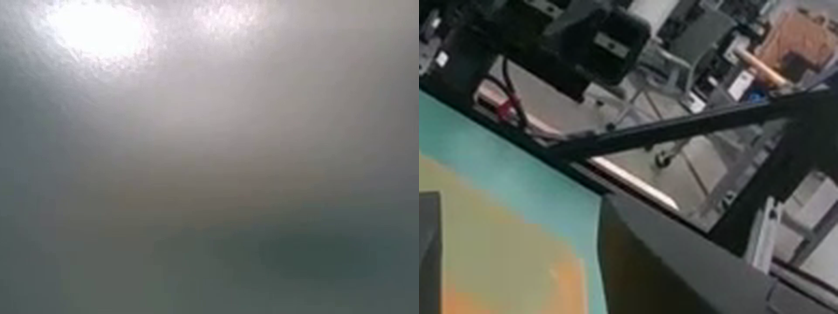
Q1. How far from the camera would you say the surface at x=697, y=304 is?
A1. 7.7cm from the camera.

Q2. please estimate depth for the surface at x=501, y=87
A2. The depth is 81.1cm.

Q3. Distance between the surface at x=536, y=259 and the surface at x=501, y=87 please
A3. Looks like 39.4cm.

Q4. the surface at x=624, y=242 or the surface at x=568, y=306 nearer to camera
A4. The nearer one is the surface at x=624, y=242.

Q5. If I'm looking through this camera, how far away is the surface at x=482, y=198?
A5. Close to 44.0cm.

